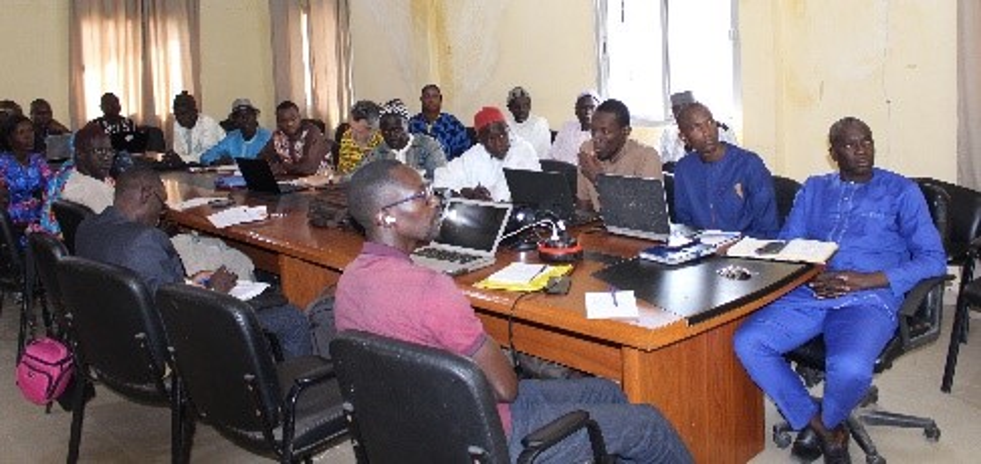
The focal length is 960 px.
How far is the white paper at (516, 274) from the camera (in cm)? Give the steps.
Endpoints: (487, 280), (546, 265)
Actual size: about 19.2 cm
Apparent size = sqrt((546 - 487)^2 + (280 - 265)^2) = 61 px
Distance = focal length * actual size / apparent size = 960 * 19.2 / 61 = 302.2 cm
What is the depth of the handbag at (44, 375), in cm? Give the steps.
Endpoints: (44, 336), (44, 406)
Actual size: about 25.1 cm
Apparent size = 406 - 336 = 70 px
Distance = focal length * actual size / apparent size = 960 * 25.1 / 70 = 344.2 cm
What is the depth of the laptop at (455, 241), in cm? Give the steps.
Endpoints: (473, 200), (447, 274)
Actual size: about 27.8 cm
Apparent size = sqrt((473 - 447)^2 + (274 - 200)^2) = 78 px
Distance = focal length * actual size / apparent size = 960 * 27.8 / 78 = 342.2 cm
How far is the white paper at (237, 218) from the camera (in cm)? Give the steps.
Endpoints: (208, 220), (267, 209)
Actual size: about 28.0 cm
Apparent size = sqrt((267 - 208)^2 + (220 - 209)^2) = 60 px
Distance = focal length * actual size / apparent size = 960 * 28.0 / 60 = 448.0 cm
